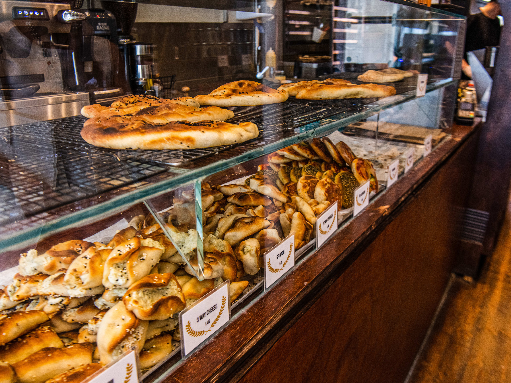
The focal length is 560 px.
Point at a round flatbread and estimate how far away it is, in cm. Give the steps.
Pixel: (166, 135)
Edge pixels: (82, 135), (258, 133)
Apparent size = sqrt((258 - 82)^2 + (135 - 133)^2) = 176 px
Physical size ≈ 22.3 cm
Depth = focal length * physical size / apparent size = 560 * 22.3 / 176 = 71.0 cm
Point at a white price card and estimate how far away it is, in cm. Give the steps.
Pixel: (204, 318)
Edge pixels: (181, 354), (228, 281)
Apparent size = sqrt((228 - 181)^2 + (354 - 281)^2) = 87 px
Physical size ≈ 10.7 cm
Depth = focal length * physical size / apparent size = 560 * 10.7 / 87 = 68.9 cm
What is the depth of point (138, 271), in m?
0.65
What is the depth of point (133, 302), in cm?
62.5
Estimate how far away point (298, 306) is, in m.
0.83
